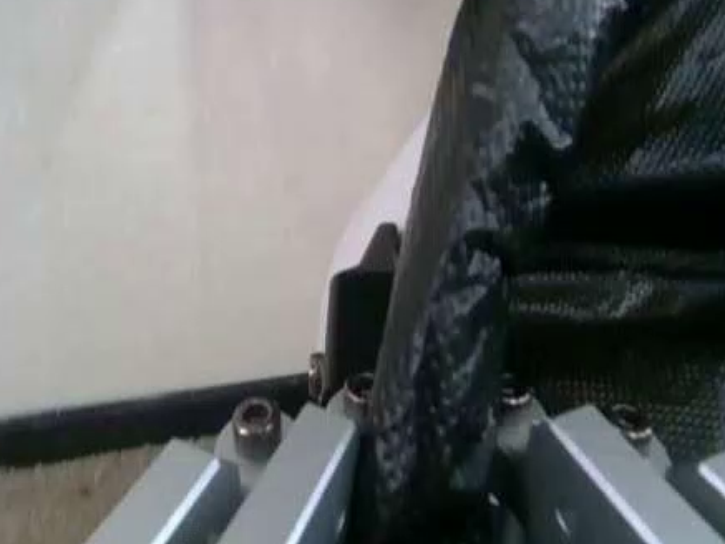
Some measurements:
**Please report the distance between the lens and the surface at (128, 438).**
54.2 cm

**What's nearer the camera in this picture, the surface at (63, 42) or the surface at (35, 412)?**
the surface at (63, 42)

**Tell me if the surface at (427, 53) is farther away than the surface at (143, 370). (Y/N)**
N

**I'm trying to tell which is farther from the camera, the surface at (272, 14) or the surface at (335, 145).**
the surface at (335, 145)

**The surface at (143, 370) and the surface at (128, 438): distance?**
6.8 cm

